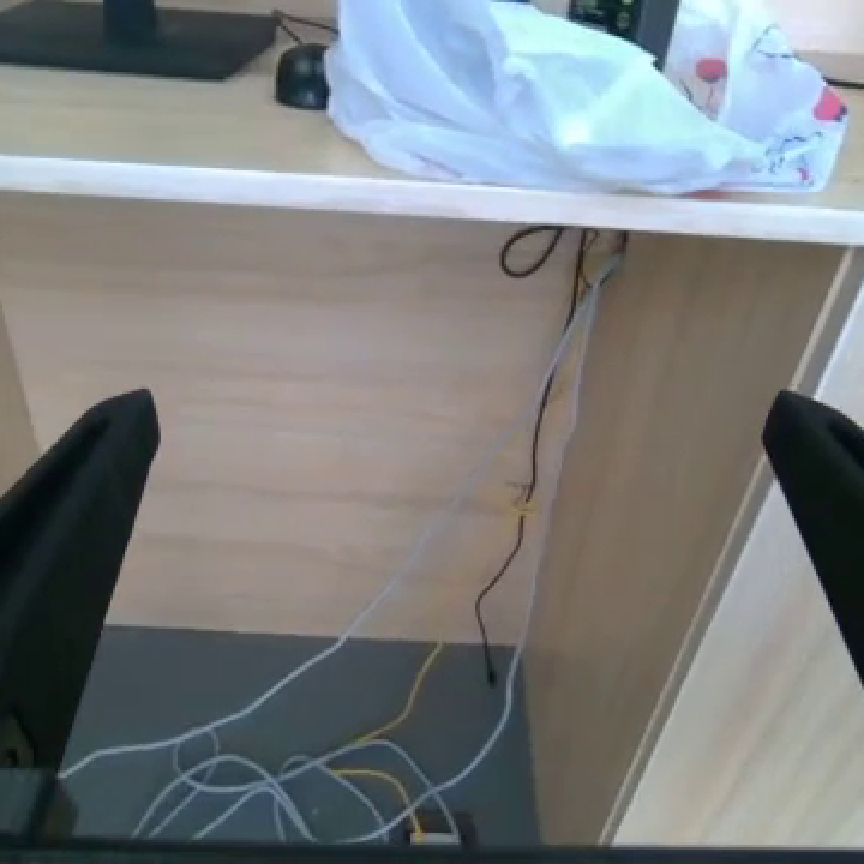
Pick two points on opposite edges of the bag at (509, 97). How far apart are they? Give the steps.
Real size ≈ 29.8 cm
Edge pixels: (332, 97), (836, 97)
Size in pixels = 836 - 332 = 504 px
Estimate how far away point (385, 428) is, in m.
1.070
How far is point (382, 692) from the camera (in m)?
1.232
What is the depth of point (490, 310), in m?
0.957
